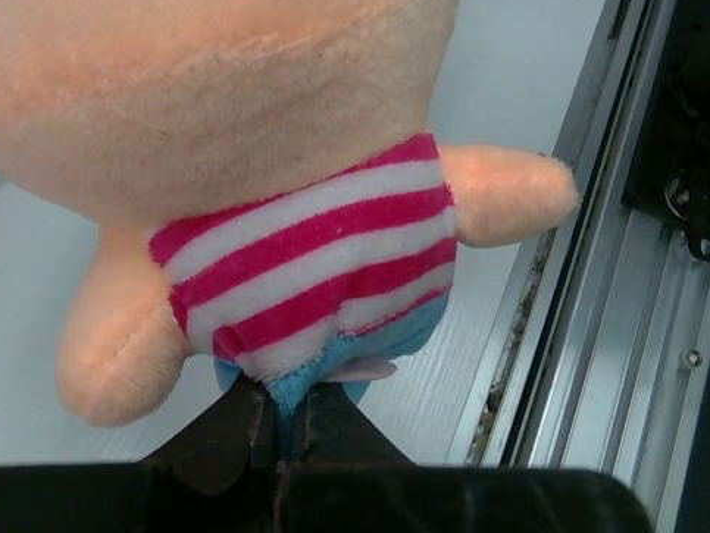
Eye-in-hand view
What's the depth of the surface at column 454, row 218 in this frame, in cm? 13.0 cm
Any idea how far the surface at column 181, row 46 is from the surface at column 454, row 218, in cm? 7.0 cm
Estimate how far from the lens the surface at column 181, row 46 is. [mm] 83 mm
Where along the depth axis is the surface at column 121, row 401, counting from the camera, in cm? 10.3 cm
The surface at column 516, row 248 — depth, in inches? 13.8 in
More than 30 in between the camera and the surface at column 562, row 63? No
